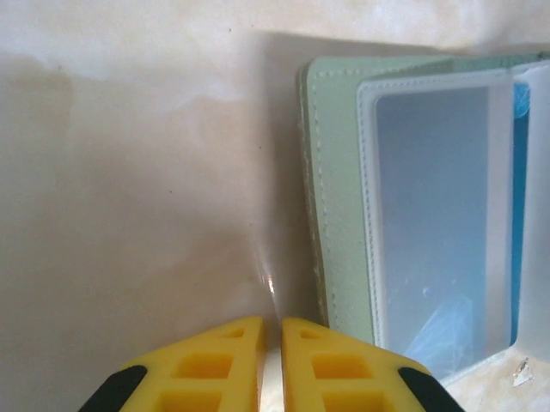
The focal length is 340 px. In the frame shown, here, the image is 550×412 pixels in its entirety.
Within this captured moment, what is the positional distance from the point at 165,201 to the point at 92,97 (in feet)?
0.084

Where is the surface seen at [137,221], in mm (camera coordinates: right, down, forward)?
(-29, 3, 75)

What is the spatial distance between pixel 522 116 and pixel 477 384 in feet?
0.369

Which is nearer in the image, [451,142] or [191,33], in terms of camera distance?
[191,33]

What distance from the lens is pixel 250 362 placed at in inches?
2.59

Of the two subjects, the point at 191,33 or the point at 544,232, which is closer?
the point at 191,33

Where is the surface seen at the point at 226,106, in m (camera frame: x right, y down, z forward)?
(-0.010, -0.024, 0.079)

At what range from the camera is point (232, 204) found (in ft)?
0.275

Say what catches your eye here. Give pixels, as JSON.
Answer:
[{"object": "blue card", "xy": [519, 215]}]

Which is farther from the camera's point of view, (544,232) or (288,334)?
(544,232)

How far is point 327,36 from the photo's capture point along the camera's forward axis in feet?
0.285

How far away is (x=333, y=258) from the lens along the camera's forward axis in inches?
3.20

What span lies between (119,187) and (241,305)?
0.141 feet

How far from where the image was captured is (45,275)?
0.069 meters

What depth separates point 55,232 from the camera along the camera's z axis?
0.226 feet

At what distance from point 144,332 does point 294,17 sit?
84 millimetres

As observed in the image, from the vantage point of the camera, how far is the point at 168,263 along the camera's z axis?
80 millimetres

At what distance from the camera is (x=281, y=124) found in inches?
3.37
